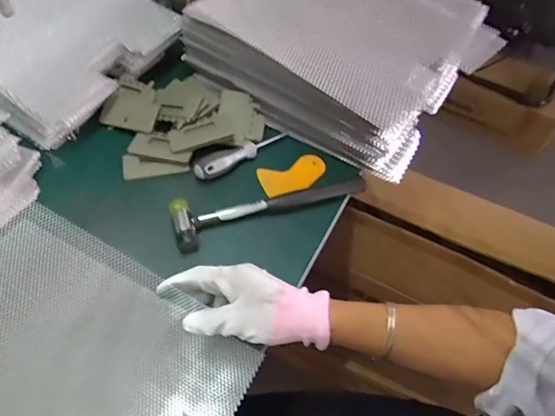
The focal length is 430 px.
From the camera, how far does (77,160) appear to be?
22.39 inches

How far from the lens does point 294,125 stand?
603 millimetres

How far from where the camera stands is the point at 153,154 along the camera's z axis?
56.2 centimetres

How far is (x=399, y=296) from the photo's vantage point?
704 millimetres

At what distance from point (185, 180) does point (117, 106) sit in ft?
0.517

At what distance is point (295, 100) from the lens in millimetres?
571

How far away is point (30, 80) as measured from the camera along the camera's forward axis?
21.59 inches

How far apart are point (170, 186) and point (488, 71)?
1.507 metres

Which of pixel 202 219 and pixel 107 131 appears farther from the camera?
pixel 107 131

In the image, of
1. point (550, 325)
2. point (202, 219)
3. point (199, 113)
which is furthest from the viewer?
point (199, 113)

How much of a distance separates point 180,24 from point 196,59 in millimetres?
52

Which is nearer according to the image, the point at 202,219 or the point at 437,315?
the point at 437,315

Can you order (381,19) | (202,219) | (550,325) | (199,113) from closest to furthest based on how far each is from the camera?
(550,325) < (202,219) < (199,113) < (381,19)

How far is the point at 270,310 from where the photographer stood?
36.4cm

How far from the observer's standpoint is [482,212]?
765 millimetres

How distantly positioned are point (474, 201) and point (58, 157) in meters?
0.675

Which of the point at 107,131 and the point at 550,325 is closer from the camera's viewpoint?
the point at 550,325

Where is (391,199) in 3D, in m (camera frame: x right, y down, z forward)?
(0.195, -0.015, 0.756)

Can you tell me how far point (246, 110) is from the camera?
60.6cm

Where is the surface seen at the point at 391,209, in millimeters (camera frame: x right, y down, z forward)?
(195, 3, 759)

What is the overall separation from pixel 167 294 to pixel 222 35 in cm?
35.8

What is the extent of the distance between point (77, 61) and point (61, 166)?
0.477ft

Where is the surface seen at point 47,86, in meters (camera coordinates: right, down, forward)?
(-0.300, -0.159, 0.551)
